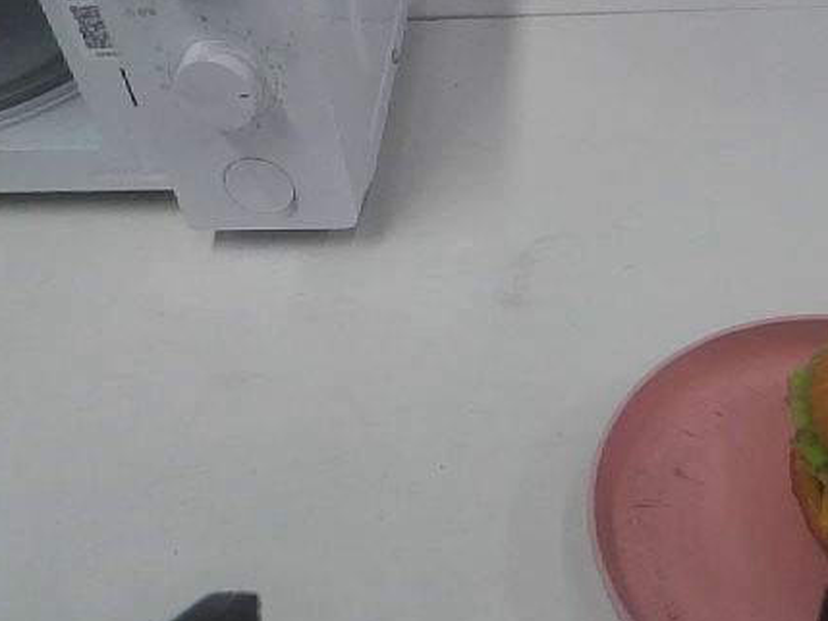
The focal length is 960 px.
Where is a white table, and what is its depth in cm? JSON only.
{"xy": [402, 486], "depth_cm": 42.8}
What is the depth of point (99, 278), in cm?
52.5
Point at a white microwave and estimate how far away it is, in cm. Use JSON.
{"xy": [294, 101], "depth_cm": 45.7}
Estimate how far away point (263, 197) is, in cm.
50.2
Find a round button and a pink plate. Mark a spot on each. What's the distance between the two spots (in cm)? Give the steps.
Round button: pixel (259, 188), depth ≈ 49.7 cm
Pink plate: pixel (690, 544), depth ≈ 39.6 cm
Gap in the image plane ≈ 26.6 cm
Depth gap = 49.7 - 39.6 = 10.1 cm
Total distance = √(gap in the image plane² + depth gap²) = √(26.6² + 10.1²) = 28.5 cm
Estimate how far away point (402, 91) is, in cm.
62.5
